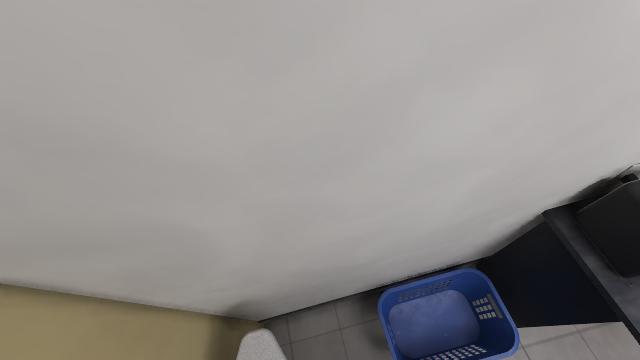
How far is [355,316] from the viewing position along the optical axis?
156.8 cm

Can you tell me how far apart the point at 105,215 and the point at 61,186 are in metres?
0.077

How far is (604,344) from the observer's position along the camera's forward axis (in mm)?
1336

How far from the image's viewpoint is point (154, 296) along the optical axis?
2.368 ft

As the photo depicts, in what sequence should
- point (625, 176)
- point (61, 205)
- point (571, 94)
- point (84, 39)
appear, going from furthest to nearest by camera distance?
point (625, 176)
point (571, 94)
point (61, 205)
point (84, 39)

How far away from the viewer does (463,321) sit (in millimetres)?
1471

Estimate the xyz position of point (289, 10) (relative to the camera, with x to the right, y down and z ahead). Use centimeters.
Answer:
(-2.4, -13.2, 20.8)

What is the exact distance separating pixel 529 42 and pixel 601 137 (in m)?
0.428

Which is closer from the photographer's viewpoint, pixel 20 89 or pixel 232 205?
pixel 20 89

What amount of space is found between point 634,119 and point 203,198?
79.2 centimetres

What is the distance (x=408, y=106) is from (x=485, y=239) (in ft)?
3.416

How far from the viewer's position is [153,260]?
20.87 inches

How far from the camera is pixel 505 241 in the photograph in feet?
4.164

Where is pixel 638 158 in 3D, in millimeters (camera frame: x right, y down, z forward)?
(843, -57, 704)

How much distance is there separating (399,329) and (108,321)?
4.527ft

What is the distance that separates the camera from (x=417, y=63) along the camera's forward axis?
279 mm

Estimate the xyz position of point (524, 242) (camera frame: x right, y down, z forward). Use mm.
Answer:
(860, 263, 1119)

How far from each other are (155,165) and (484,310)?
5.427 ft

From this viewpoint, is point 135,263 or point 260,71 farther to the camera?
point 135,263

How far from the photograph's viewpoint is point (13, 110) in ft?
0.729

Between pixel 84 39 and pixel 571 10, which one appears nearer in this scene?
pixel 84 39

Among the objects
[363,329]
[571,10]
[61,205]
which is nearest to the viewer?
[571,10]

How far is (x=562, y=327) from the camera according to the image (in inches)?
54.94
